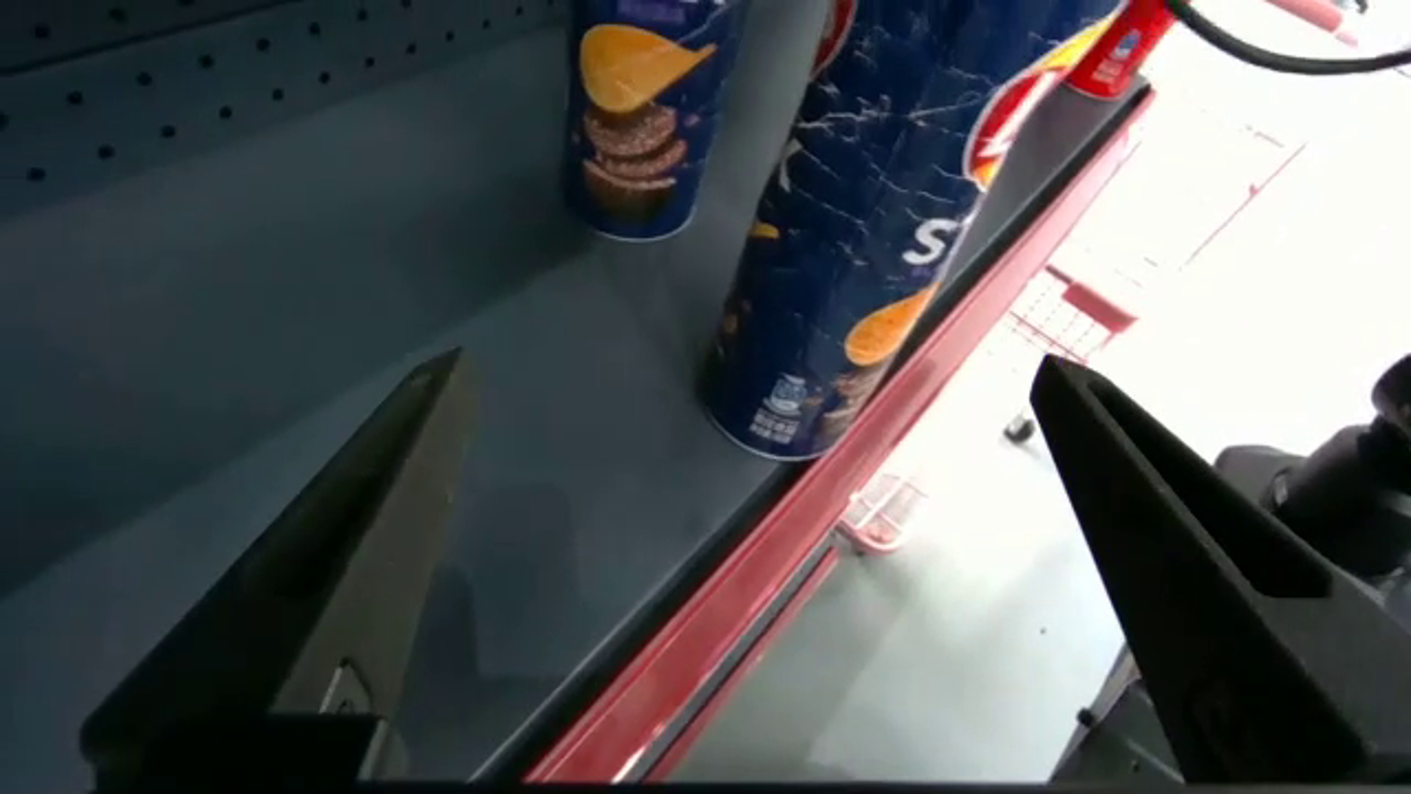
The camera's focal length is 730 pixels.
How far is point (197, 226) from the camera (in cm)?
30.5
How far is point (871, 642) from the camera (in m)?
1.240
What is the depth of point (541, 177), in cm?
35.7
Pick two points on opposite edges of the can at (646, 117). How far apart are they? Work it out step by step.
Physical size ≈ 6.4 cm
Endpoints: (568, 114), (717, 121)
Size in the image = √((717 - 568)² + (121 - 114)²) = 149 px
